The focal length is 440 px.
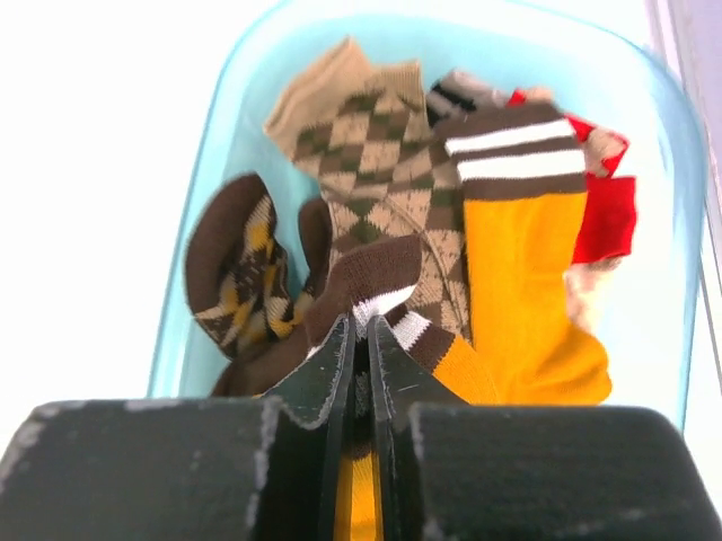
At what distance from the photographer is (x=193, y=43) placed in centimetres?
28.2

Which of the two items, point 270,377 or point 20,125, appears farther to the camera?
point 20,125

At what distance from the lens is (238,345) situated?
0.224 meters

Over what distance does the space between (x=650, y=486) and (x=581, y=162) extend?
22.3 centimetres

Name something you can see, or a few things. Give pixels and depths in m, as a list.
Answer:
- red sock (610, 214): 0.242 m
- dark brown sock (230, 271): 0.212 m
- brown-cream argyle sock (382, 169): 0.251 m

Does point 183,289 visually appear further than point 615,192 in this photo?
No

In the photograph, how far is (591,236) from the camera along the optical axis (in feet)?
0.810

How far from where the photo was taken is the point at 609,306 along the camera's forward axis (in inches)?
10.12

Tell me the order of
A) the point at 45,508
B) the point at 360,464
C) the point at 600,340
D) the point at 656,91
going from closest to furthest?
the point at 45,508, the point at 360,464, the point at 656,91, the point at 600,340

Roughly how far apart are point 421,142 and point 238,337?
149 mm

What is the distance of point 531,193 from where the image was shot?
8.44 inches

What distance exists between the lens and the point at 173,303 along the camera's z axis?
20.3cm

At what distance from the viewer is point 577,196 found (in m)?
0.221

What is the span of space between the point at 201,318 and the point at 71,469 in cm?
17.1

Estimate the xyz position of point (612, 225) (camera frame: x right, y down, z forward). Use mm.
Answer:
(135, -26, 240)

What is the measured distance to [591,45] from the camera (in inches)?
9.15

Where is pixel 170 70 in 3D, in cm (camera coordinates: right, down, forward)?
(-12.5, -13.0, 27.9)

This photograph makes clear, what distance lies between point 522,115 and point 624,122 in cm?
6.2
